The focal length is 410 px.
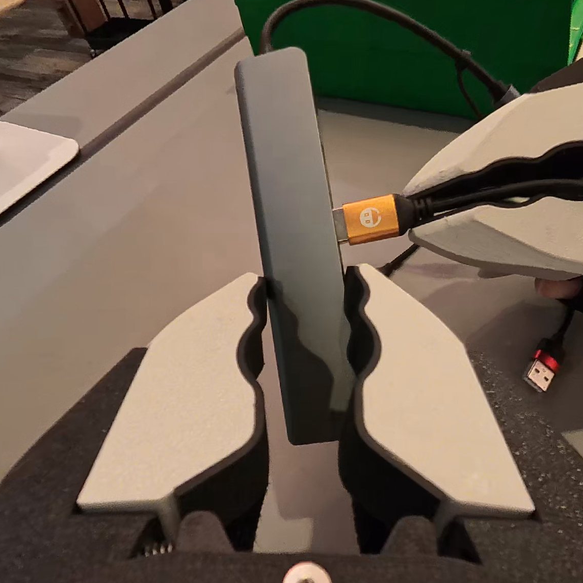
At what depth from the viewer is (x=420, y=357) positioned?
0.090 metres

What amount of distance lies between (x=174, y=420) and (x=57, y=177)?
0.401 metres

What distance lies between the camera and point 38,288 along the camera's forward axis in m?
0.309

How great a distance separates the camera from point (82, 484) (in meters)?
0.065

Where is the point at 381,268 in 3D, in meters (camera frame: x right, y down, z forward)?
(0.060, -0.014, 0.264)

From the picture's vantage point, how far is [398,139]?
1.163 feet

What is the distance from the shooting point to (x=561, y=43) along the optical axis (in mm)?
277

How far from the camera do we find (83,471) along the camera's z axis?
0.221ft

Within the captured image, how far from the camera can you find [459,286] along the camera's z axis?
251 millimetres

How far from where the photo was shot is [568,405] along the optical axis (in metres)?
0.196

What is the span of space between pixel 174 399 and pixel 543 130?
141 millimetres

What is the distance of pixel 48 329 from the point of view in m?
0.282

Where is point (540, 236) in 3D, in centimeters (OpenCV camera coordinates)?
(7.9, -1.7, 12.6)

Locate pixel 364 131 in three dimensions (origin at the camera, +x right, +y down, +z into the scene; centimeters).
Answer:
(6.7, -14.3, 37.0)
